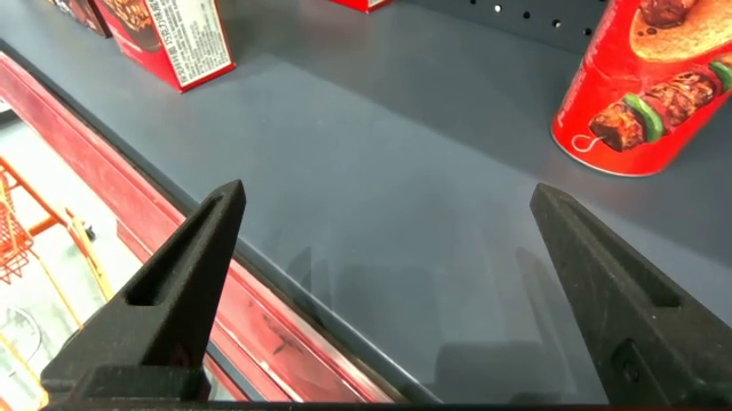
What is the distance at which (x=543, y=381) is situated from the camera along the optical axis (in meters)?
0.153

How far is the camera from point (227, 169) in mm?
233

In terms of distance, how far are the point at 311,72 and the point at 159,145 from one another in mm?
124

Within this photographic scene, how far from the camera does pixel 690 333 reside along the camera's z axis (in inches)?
2.72

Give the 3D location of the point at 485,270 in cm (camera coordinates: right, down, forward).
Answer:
(5.9, 3.3, 18.6)

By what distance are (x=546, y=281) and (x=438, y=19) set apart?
0.865ft

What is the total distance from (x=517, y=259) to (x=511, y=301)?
2.4cm

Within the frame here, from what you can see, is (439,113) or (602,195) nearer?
(602,195)

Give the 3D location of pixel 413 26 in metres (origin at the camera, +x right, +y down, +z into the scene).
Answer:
(0.043, -0.160, 0.336)

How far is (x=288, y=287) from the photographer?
18.3 cm

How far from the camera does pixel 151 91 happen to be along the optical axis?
0.287 meters

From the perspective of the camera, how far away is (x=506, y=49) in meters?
0.307

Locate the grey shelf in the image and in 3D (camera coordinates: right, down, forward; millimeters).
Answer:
(378, 136), at (8, -45, 247)

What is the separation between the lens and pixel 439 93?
27.4 centimetres

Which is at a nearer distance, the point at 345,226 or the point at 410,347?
the point at 410,347

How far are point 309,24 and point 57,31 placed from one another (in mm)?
244

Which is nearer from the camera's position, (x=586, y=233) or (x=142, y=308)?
(x=142, y=308)

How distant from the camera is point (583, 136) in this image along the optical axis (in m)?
0.218
